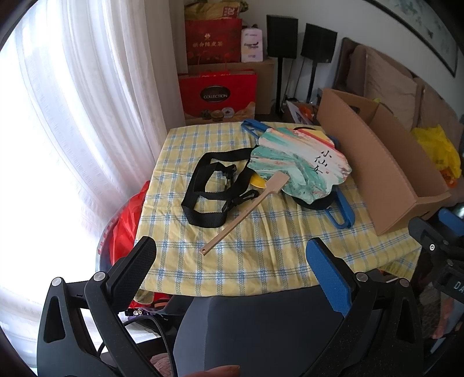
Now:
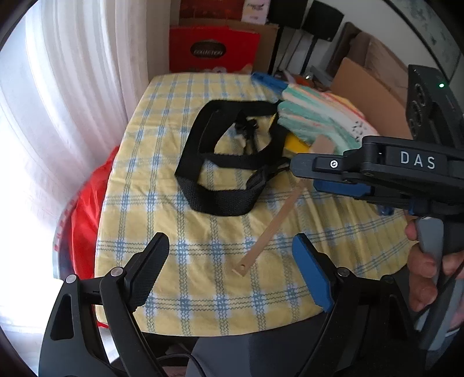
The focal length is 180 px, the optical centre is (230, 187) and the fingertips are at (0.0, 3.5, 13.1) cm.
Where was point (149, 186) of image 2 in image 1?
[166, 210]
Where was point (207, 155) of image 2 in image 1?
[198, 192]
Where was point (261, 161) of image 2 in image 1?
[228, 195]
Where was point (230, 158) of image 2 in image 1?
[211, 194]
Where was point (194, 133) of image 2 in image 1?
[193, 178]
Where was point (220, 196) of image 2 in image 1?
[205, 216]
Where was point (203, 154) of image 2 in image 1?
[196, 192]
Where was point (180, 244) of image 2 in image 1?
[181, 242]
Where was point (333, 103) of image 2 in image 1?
[303, 139]
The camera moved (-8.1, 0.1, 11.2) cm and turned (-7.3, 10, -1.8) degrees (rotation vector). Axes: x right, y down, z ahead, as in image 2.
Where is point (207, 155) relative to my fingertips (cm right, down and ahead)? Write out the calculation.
In image 1: (198, 192)
Lens distortion: small
With the camera's turn undone = (198, 192) rotated by (7.3, -10, 1.8) degrees = (164, 167)
Parallax in x = 164 - 207 = -43 px
Pixels from centre = 164 - 230 = -66 px
Depth = (focal length × move right - pixels from centre × move ahead) / parallax = (180 × (-8.1) - (-66) × 11.2) / (-43) = (-1458 - (-739.2)) / (-43) = -718.8 / (-43) = 16.7 cm
Right of the camera = (x - centre x) × depth / focal length = (207 - 230) × 16.7 / 180 = -2.1 cm
Down from the camera = (y - centre y) × depth / focal length = (155 - 187) × 16.7 / 180 = -3.0 cm
From the fingertips = (right, down, depth) - fingertips = (-2.1, -3.0, 16.7) - (0.0, 3.5, 13.1) = (-2.1, -6.5, 3.6) cm
Between the fingers? no
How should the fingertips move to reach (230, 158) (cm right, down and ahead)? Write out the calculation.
In image 1: (211, 194)
Lens distortion: small
With the camera's turn undone = (211, 194) rotated by (7.3, -10, 1.8) degrees = (178, 170)
Parallax in x = 178 - 230 = -52 px
Pixels from centre = 178 - 230 = -52 px
Depth = (focal length × move right - pixels from centre × move ahead) / parallax = (180 × (-8.1) - (-52) × 11.2) / (-52) = (-1458 - (-582.4)) / (-52) = -875.6 / (-52) = 16.8 cm
Right of the camera = (x - centre x) × depth / focal length = (230 - 230) × 16.8 / 180 = 0.0 cm
Down from the camera = (y - centre y) × depth / focal length = (158 - 187) × 16.8 / 180 = -2.7 cm
From the fingertips = (right, down, depth) - fingertips = (0.0, -2.7, 16.8) - (0.0, 3.5, 13.1) = (0.0, -6.2, 3.7) cm
Between the fingers? no
